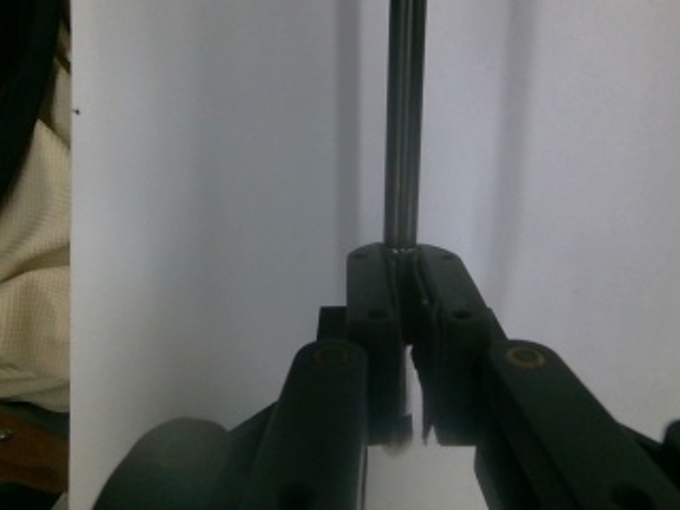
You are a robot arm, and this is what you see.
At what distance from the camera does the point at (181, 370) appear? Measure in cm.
about 17.3 cm
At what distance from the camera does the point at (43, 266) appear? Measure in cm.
about 23.9 cm
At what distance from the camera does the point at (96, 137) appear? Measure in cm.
about 16.3 cm
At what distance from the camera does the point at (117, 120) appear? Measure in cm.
about 16.2 cm
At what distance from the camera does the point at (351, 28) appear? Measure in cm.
about 15.1 cm
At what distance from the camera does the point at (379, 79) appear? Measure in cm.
about 15.2 cm
